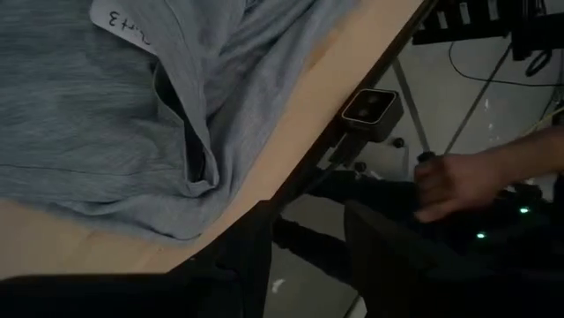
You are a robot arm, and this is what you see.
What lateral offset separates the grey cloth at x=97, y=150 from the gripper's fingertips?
From here, 13.2 cm to the left.
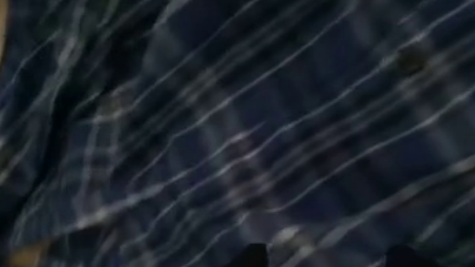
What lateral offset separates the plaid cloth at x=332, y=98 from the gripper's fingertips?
From here, 1.2 cm to the right.
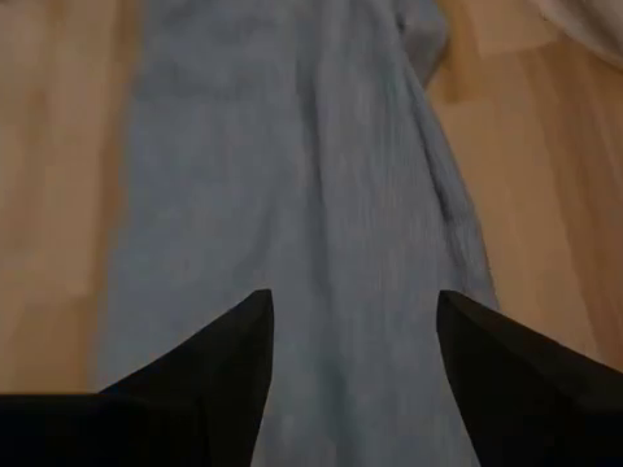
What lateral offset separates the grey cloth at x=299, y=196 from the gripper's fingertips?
From here, 2.1 cm to the left.
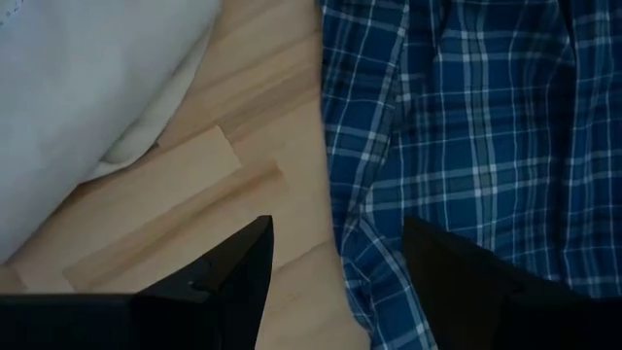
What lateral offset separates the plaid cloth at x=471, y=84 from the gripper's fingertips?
From here, 11.1 cm to the right.
